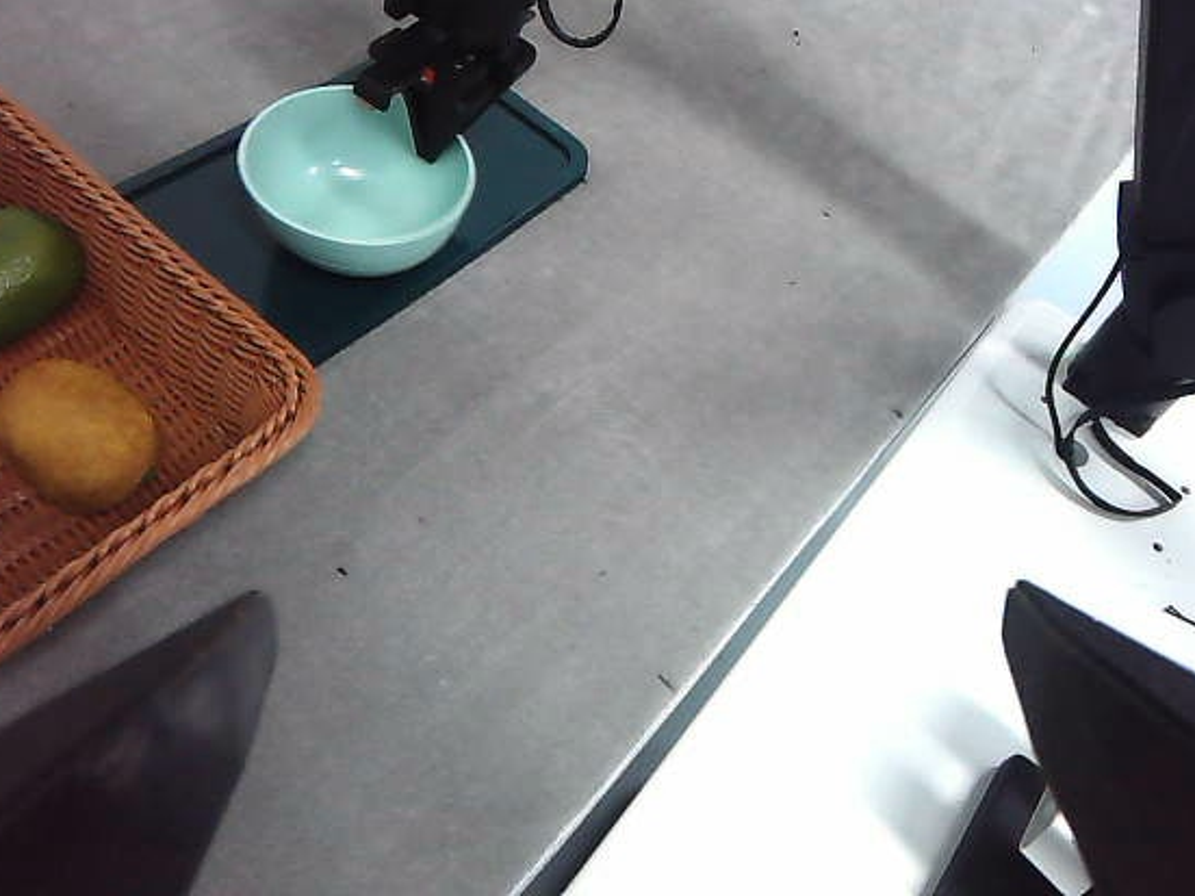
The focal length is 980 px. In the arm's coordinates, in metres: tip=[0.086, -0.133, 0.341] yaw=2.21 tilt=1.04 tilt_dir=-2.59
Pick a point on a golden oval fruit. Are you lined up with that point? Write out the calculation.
Golden oval fruit: pixel (74, 432)
Spot straight below the gripper: below the picture
Gap right in the picture ≈ -0.204 m
Gap up in the picture ≈ 0.189 m
Picture right, in the arm's axes = (cos(yaw), sin(yaw)) = (cos(2.21), sin(2.21)) = (-0.597, 0.803)
Picture up, in the arm's axes = (-sin(yaw), cos(yaw)) = (-0.803, -0.597)
Move = gap right × picture right + gap up × picture up = -0.204 × (-0.597, 0.803) + 0.189 × (-0.803, -0.597) = (-0.030, -0.277) m
Goal = tip + move = (0.086, -0.133) + (-0.030, -0.277) = (0.056, -0.410) m
Length of the move = √((-0.030)² + (-0.277)²) = 0.279 m
Lined up (within 0.02 m)? 0.279 ≥ 0.02, so no
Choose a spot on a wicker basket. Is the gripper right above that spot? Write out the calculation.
Wicker basket: pixel (213, 363)
Spot straight below the gripper: below the picture
Gap right in the picture ≈ -0.166 m
Gap up in the picture ≈ 0.244 m
Picture right, in the arm's axes = (cos(yaw), sin(yaw)) = (cos(2.21), sin(2.21)) = (-0.597, 0.803)
Picture up, in the arm's axes = (-sin(yaw), cos(yaw)) = (-0.803, -0.597)
Move = gap right × picture right + gap up × picture up = -0.166 × (-0.597, 0.803) + 0.244 × (-0.803, -0.597) = (-0.097, -0.279) m
Goal = tip + move = (0.086, -0.133) + (-0.097, -0.279) = (-0.011, -0.412) m
Length of the move = √((-0.097)² + (-0.279)²) = 0.295 m
Lined up (within 0.02 m)? 0.295 ≥ 0.02, so no
